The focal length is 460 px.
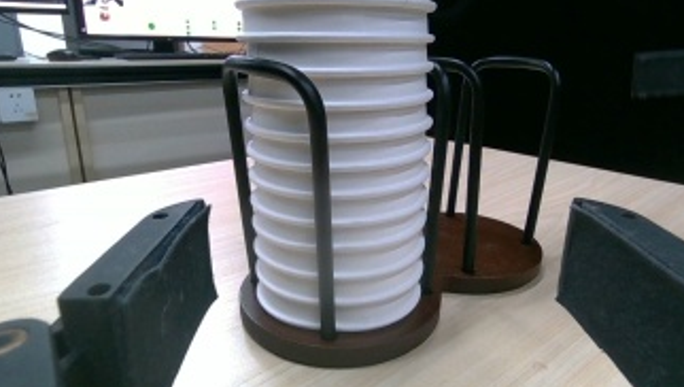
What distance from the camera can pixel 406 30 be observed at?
182 mm

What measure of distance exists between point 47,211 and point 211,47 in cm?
162.5

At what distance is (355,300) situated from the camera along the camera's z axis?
20.5cm

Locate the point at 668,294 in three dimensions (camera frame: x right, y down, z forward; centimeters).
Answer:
(5.1, 1.6, 7.2)

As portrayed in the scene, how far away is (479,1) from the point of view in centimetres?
101.0

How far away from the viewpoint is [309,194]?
19.0cm

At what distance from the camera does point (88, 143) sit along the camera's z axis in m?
1.382

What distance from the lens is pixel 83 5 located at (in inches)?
61.35

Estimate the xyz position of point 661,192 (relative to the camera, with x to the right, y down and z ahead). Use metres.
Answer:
(0.314, -0.001, 0.450)

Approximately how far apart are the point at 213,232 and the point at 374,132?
8.07 inches

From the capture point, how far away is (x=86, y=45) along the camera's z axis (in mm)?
1612

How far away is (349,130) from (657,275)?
125 mm

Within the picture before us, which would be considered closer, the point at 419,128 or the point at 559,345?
the point at 419,128

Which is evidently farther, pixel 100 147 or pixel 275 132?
pixel 100 147

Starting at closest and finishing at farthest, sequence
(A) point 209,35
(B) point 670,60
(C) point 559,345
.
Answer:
(C) point 559,345 < (B) point 670,60 < (A) point 209,35

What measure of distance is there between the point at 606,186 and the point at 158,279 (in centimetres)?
50.6

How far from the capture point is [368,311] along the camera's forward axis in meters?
0.209

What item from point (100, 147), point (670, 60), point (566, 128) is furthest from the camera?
point (100, 147)

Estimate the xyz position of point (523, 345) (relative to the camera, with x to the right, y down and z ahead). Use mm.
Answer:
(88, 74, 222)

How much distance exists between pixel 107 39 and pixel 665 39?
1.645m

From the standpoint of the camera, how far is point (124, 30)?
1.647m

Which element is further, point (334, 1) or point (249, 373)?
point (249, 373)

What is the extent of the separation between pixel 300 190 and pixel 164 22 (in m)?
1.778
